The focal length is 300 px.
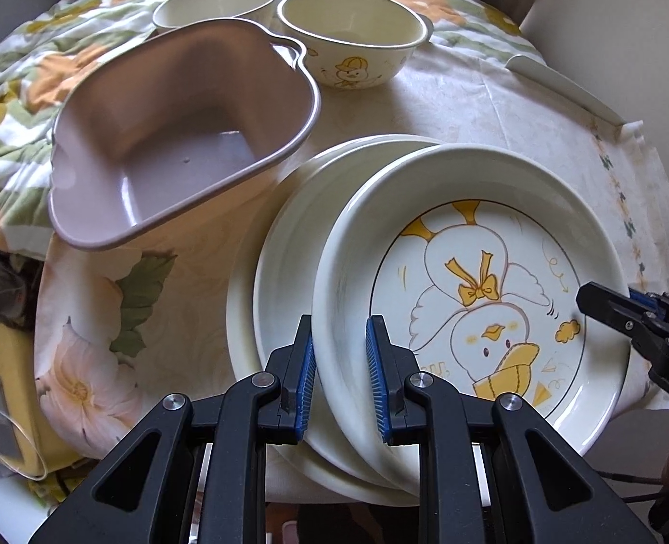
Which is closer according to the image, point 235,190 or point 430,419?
point 430,419

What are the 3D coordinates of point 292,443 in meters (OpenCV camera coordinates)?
(-0.011, 0.046, 0.070)

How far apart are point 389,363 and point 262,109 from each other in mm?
164

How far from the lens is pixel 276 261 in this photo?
122mm

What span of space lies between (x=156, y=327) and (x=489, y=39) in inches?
38.85

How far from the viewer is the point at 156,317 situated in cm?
14.0

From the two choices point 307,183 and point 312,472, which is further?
point 307,183

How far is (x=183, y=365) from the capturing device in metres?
0.136

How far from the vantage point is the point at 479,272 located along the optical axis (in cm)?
13.7

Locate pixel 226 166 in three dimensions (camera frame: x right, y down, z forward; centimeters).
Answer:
(-6.8, -6.4, 16.7)

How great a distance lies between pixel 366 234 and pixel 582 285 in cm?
13.7

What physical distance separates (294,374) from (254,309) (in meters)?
0.039

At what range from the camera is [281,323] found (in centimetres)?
12.1

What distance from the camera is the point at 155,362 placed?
0.134m

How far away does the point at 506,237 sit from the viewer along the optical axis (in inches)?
5.63

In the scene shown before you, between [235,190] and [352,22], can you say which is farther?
[352,22]

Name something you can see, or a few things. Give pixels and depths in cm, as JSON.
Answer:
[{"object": "duck plate", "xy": [482, 292], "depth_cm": 13.5}, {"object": "plain plates", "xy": [285, 262], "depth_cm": 12.5}, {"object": "pink bowl", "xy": [184, 132], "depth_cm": 17.0}]

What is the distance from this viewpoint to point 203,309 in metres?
0.145
